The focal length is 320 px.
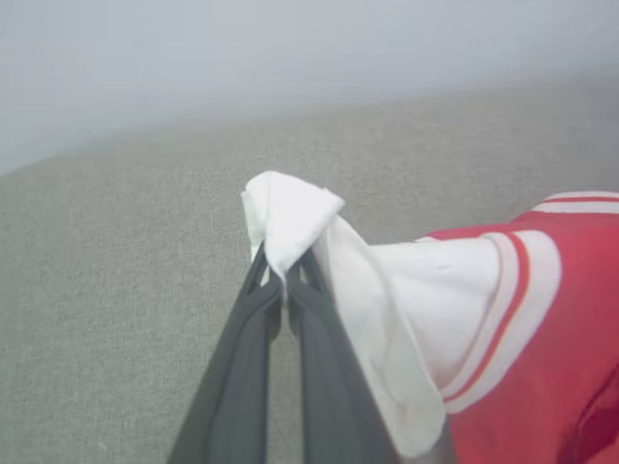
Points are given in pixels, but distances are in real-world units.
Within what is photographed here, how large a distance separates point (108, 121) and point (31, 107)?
0.10 m

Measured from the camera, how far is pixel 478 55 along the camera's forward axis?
480 millimetres

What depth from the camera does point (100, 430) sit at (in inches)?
7.55

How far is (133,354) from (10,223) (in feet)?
0.65

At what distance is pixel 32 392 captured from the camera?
20.3 centimetres

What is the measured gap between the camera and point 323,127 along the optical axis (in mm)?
339

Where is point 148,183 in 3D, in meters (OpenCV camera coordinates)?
(-0.157, -0.047, 0.298)

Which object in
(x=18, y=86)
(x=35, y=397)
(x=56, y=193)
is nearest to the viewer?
(x=35, y=397)

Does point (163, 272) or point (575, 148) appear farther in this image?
point (575, 148)

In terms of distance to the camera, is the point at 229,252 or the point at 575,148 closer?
the point at 229,252

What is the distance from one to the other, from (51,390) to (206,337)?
10.9 centimetres

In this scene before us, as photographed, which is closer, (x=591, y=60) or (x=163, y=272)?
(x=163, y=272)

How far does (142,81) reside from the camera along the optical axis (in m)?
0.41

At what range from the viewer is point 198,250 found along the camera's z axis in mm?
256

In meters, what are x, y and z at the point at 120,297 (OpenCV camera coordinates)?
(-0.145, 0.050, 0.236)

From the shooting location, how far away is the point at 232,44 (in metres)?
0.40

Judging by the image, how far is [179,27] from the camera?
36.5 cm

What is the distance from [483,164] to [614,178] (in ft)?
0.40

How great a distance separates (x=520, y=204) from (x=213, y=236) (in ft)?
0.87

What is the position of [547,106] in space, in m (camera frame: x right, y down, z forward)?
(0.269, -0.142, 0.355)

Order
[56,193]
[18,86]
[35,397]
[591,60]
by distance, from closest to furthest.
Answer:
[35,397] < [56,193] < [18,86] < [591,60]

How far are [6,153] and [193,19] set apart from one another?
0.38 meters

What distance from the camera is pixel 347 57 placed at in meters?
0.44
